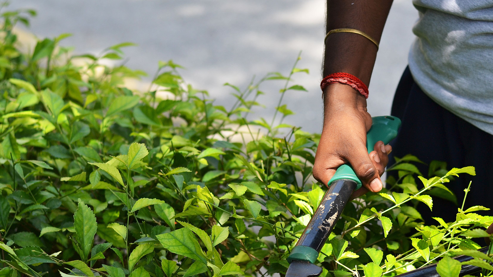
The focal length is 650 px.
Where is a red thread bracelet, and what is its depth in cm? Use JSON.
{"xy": [345, 81], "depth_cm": 85.4}
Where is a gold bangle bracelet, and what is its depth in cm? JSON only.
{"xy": [353, 32], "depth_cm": 86.3}
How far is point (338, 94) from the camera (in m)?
0.848
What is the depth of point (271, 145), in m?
0.903
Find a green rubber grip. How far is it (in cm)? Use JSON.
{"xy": [373, 137], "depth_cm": 84.3}
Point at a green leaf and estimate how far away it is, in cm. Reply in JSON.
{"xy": [85, 228], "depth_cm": 65.0}
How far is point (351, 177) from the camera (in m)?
0.756
